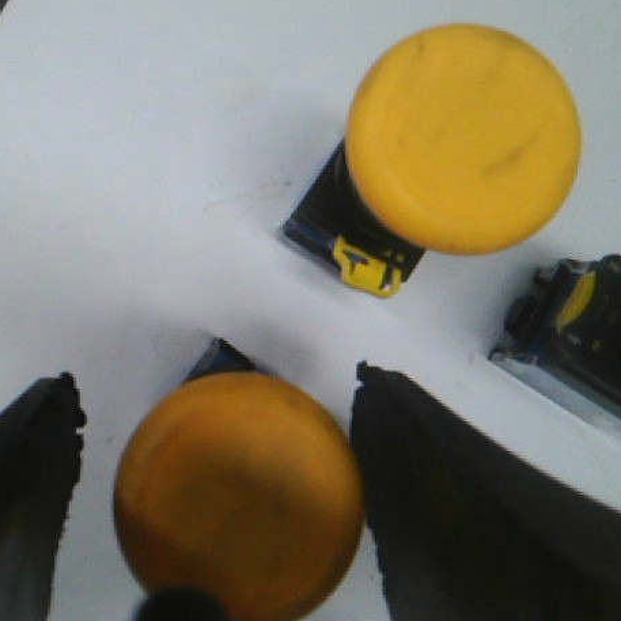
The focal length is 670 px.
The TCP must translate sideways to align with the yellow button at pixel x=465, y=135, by 4.1 centimeters right.
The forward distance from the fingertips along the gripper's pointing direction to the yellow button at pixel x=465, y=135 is 1.2 centimeters.
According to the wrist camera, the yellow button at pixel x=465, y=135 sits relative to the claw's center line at 5.3 centimeters up.
